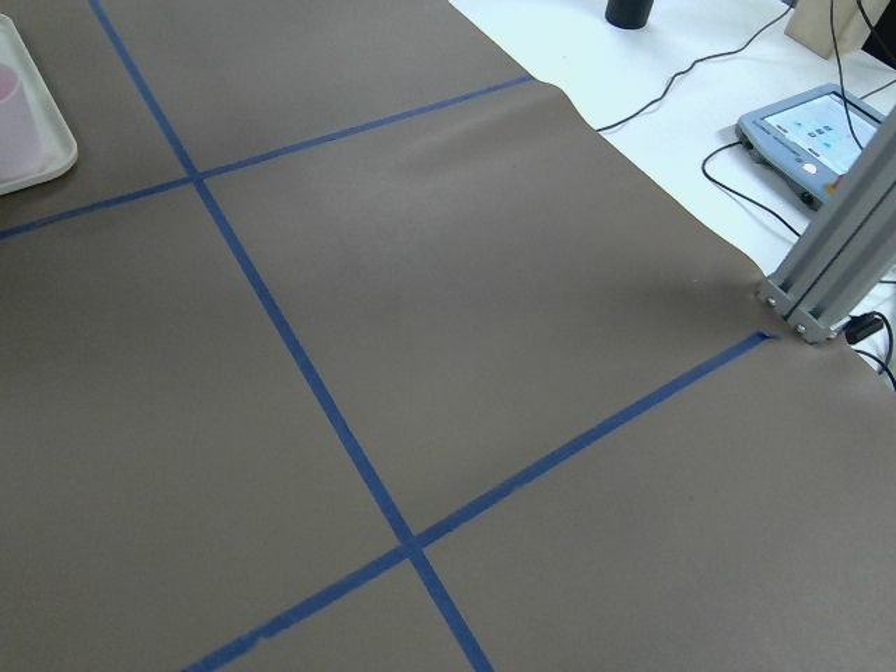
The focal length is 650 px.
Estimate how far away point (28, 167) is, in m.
0.576
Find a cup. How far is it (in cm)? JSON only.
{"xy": [20, 139], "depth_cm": 55.0}
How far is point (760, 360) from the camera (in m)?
0.532
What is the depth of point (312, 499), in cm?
42.9
